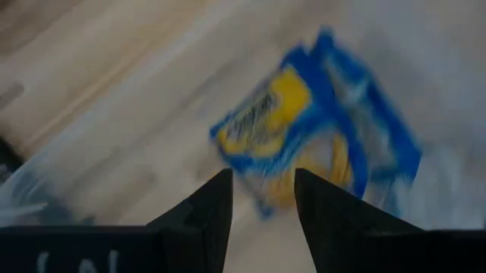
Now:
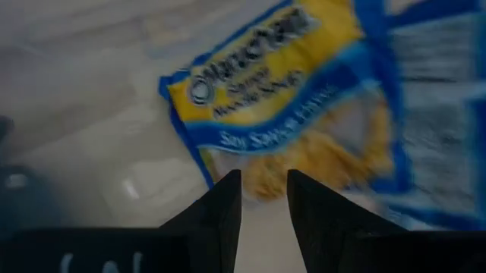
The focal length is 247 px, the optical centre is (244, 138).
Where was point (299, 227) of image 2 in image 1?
on the gripper
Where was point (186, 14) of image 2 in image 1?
[170, 117]
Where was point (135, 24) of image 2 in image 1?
[143, 135]
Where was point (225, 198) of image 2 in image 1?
on the gripper
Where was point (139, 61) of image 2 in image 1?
[151, 156]
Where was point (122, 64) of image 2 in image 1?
[142, 161]
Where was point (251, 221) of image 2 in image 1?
[262, 243]
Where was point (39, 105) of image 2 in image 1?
[105, 201]
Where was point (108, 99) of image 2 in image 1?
[140, 185]
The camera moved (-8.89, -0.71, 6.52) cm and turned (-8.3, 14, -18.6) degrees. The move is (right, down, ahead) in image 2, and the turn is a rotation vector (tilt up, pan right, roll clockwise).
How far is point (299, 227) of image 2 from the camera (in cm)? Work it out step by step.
Same point in image 1: it moves with the camera, so can't triangulate
Estimated depth ≈ 8.8 cm
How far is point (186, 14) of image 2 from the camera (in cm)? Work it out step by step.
Same point in image 1: (170, 117)
Lens distortion: small
Corrected for the turn = (170, 117) rotated by (8.3, -14, 18.6) degrees = (114, 40)
Shift in x = 114 − 186 = -72 px
Pixels from centre = 114 − 244 = -130 px
Depth = (focal length × move right − pixels from centre × move ahead) / shift = (247 × (-8.89) − (-130) × 6.52) / (-72) = (-2195.83 − (-847.6)) / (-72) = -1348.23 / (-72) = 18.7 cm
